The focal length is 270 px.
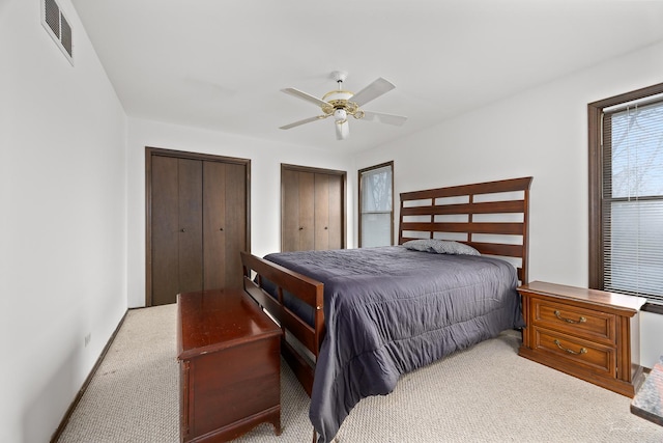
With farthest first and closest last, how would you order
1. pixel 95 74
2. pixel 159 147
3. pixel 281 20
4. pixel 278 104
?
pixel 159 147 → pixel 278 104 → pixel 95 74 → pixel 281 20

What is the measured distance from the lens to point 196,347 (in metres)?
1.30

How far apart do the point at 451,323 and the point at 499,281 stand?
30.1 inches

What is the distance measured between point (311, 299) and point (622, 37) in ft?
10.0

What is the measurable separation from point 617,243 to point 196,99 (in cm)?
438

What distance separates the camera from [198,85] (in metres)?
2.74

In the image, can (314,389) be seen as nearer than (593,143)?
Yes

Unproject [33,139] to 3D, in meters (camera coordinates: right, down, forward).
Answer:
(-1.44, -0.40, 1.29)

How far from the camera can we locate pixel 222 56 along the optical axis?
2258 millimetres

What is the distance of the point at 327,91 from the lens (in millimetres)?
2859

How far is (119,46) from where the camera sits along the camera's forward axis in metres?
2.14

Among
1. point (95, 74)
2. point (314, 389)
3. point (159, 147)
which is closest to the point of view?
point (314, 389)

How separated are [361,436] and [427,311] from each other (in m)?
0.87

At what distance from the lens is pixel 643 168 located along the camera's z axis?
219 centimetres

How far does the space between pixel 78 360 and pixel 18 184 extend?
4.26 feet

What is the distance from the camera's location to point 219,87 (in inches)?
109

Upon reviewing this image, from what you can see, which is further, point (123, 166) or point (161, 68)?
point (123, 166)

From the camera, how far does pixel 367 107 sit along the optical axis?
3256mm

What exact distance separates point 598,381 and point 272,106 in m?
3.86

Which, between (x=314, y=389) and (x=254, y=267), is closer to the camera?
(x=314, y=389)

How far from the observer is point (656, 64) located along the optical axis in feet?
6.94

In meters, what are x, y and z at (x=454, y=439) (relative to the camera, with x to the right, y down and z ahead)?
(0.66, 1.17, 1.44)

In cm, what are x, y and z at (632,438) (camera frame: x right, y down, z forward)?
(163, 117, 145)
